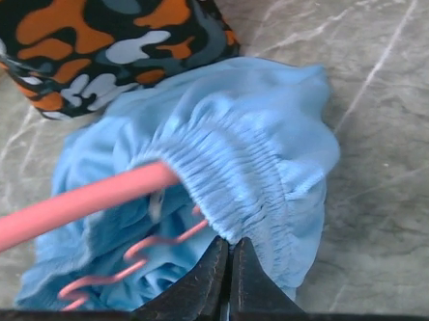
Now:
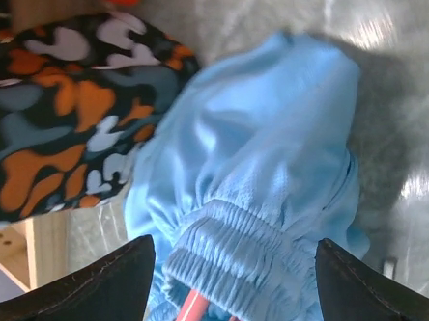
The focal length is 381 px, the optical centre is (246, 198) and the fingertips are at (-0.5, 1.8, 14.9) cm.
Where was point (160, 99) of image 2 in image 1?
[200, 55]
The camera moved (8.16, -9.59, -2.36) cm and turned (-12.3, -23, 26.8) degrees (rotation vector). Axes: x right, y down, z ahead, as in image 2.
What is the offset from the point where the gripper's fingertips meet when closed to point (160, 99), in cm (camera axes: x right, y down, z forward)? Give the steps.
In image 1: (200, 55)
Lens distortion: small
With the camera's turn undone = (200, 55) rotated by (12.3, 23, -26.8) degrees = (266, -41)
Parallax in y = -41 - 99 = -140 px
Pixels from centre = -41 - 198 = -239 px
Depth = (focal length × move down - pixels from centre × move ahead) / parallax = (381 × (-9.59) - (-239) × (-2.36)) / (-140) = (-3653.79 - 564.04) / (-140) = -4217.83 / (-140) = 30.1 cm
Right of the camera = (x - centre x) × depth / focal length = (160 - 246) × 30.1 / 381 = -6.8 cm
Down from the camera = (y - centre y) × depth / focal length = (99 - 198) × 30.1 / 381 = -7.8 cm
From the fingertips = (right, down, depth) - fingertips = (-6.8, -7.8, 30.1) - (-0.5, 1.8, 14.9) = (-6.3, -9.6, 15.2) cm
Is that point where the fingertips would close? no
